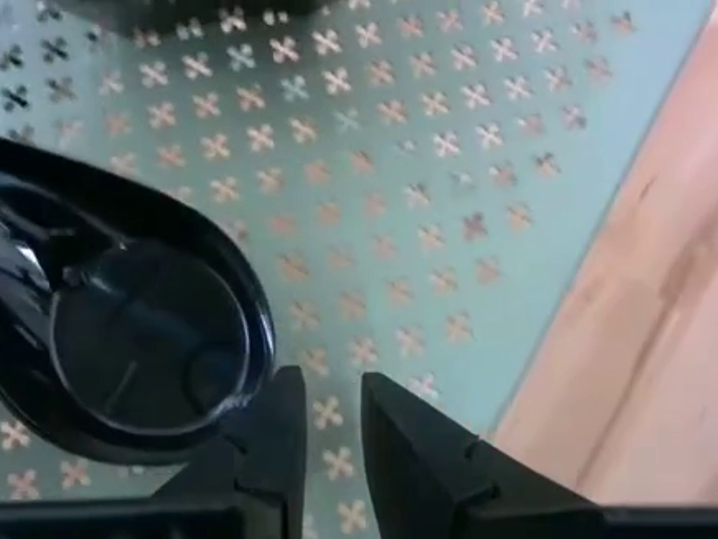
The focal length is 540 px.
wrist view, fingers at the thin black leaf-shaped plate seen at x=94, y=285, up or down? up
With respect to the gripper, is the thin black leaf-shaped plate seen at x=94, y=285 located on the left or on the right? left
